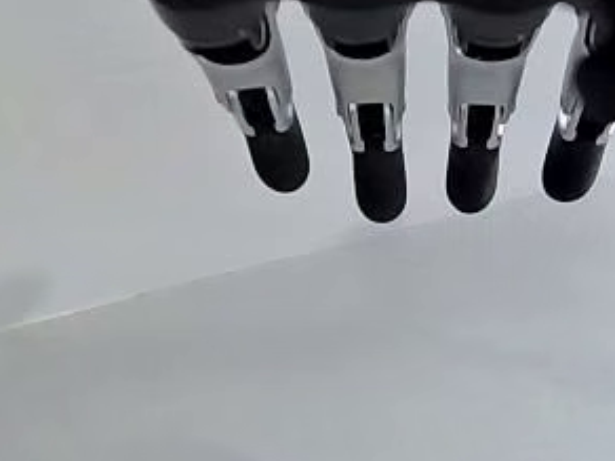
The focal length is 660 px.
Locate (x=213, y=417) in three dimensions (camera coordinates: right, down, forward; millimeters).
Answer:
(-58, 119, 421)

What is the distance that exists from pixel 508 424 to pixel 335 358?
128 millimetres

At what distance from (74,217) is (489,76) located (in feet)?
1.09

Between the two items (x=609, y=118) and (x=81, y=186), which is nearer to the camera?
(x=609, y=118)

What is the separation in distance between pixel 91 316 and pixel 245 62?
33.1 cm

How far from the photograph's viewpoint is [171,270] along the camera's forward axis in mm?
463

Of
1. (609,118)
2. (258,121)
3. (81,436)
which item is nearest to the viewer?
(609,118)

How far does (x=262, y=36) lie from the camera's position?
0.14 metres

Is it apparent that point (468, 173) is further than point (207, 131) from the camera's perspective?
No

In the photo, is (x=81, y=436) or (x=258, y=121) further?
(x=81, y=436)

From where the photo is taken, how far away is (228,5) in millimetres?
96

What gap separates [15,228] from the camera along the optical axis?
0.43 meters

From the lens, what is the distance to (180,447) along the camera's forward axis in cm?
41.1

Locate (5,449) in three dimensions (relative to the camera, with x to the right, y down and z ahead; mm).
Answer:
(-172, 128, 403)

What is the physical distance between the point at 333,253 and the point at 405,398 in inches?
4.53

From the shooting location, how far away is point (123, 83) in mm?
432

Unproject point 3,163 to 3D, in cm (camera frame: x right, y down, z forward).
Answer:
(-17.3, -3.7, 42.0)

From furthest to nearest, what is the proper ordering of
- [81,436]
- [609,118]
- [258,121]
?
1. [81,436]
2. [258,121]
3. [609,118]

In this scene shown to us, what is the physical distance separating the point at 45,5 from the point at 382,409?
1.020ft

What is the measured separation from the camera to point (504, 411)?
1.422 feet

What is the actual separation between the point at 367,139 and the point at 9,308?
323 mm

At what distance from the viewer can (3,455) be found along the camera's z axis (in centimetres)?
40.1

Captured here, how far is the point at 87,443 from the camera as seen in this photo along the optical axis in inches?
16.08
